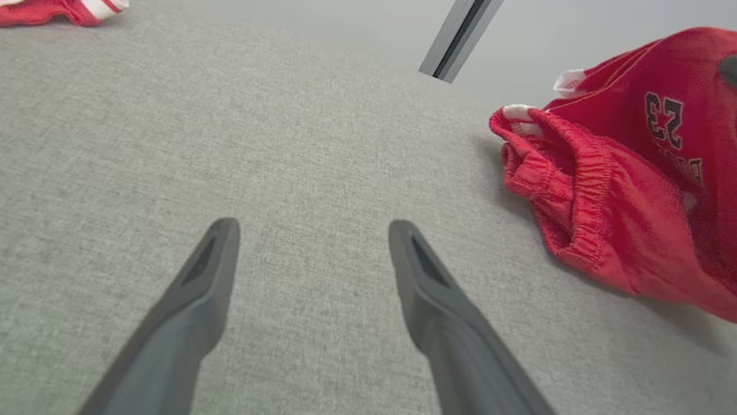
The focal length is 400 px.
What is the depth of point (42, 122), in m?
0.184
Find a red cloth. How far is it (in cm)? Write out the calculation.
Location: (680, 210)
Endpoints: (632, 293), (716, 29)
Apparent size = sqrt((716 - 632)^2 + (293 - 29)^2) = 277 px
Real size ≈ 14.4 cm
Depth = focal length * real size / apparent size = 400 * 14.4 / 277 = 20.8 cm
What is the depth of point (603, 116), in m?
0.248
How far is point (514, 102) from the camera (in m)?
0.763
